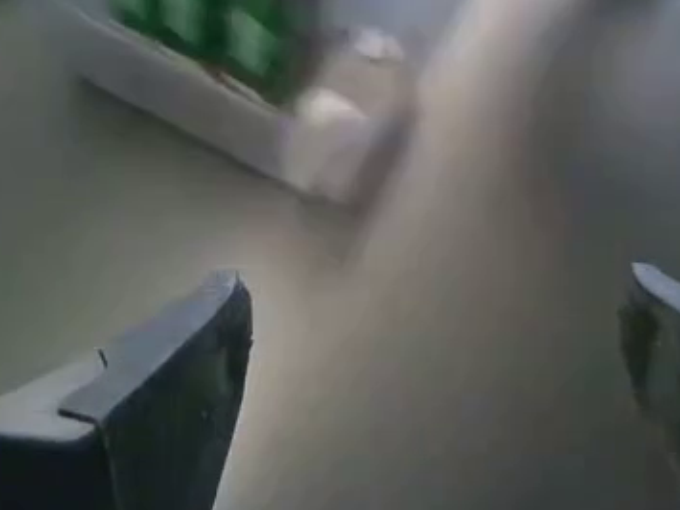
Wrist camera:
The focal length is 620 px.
the dark-box bin at column 236, row 23 lateral offset from the jaws	left by 81 millimeters
hand-cam up/down offset from the tool axis to the dark-box bin at column 236, row 23	up by 28 millimeters
the dark-box bin at column 236, row 23 depth (from camera)	312 millimeters
